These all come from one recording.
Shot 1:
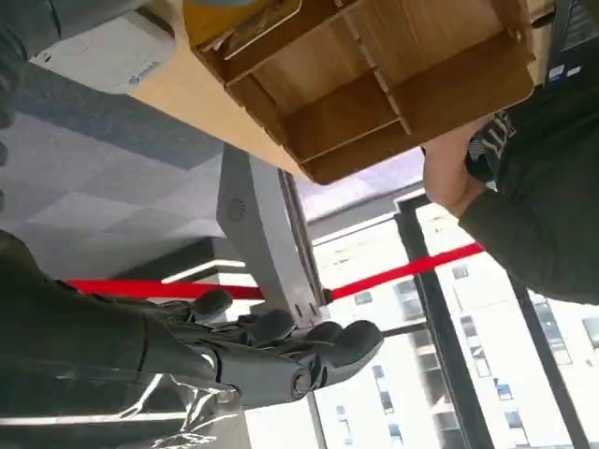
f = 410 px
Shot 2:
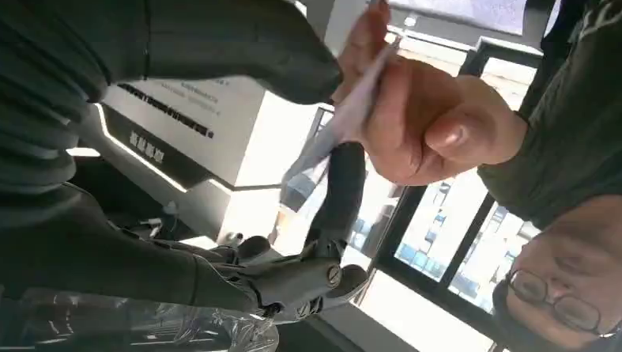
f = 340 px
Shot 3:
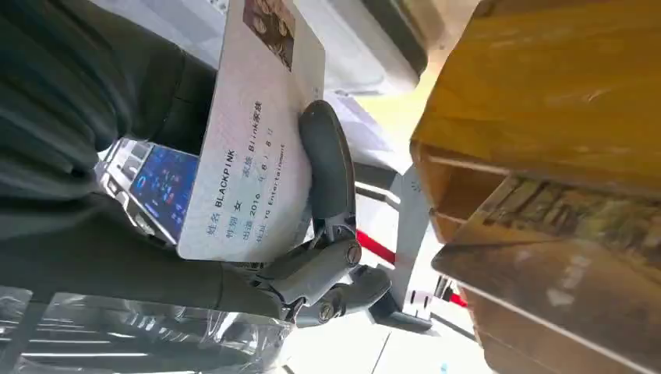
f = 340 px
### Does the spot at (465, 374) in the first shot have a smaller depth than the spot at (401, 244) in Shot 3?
No.

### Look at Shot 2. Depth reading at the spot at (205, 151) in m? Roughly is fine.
3.4 m.

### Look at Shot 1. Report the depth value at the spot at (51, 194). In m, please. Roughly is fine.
2.0 m.

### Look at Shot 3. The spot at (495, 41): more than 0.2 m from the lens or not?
No.

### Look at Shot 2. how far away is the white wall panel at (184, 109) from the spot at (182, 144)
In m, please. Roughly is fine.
0.4 m.

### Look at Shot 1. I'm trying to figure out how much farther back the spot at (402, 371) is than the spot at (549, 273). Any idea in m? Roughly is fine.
2.7 m.

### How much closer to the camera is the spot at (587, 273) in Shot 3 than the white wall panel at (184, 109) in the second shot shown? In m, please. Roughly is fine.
3.4 m.

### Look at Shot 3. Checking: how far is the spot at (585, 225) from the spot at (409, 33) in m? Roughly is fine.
0.1 m.

